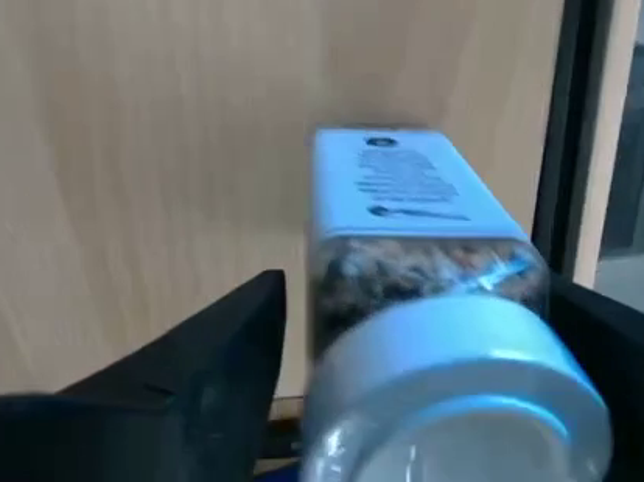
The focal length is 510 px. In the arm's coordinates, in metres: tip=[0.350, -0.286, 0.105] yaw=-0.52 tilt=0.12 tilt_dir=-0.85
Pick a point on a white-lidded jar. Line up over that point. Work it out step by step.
White-lidded jar: pixel (451, 397)
Where the gripper would land: (410, 290)
Error right in the image: about -0.004 m
Error up in the image: about 0.014 m, ignoring height (the point only appears below the landing spot because of the viewpoint)
Image right, in the arm's axes = (cos(yaw), sin(yaw)) = (cos(-0.52), sin(-0.52)) = (0.868, -0.497)
Image up, in the arm's axes = (-sin(yaw), cos(yaw)) = (0.497, 0.868)
Move = error right * image right + error up * image up = -0.004 * (0.868, -0.497) + 0.014 * (0.497, 0.868) = (0.003, 0.014) m
Goal = tip + move = (0.350, -0.286) + (0.003, 0.014) = (0.353, -0.272) m
Distance to move = sqrt(0.003^2 + 0.014^2) = 0.014 m
Already lined up (within 0.02 m)? 0.014 < 0.02, so yes
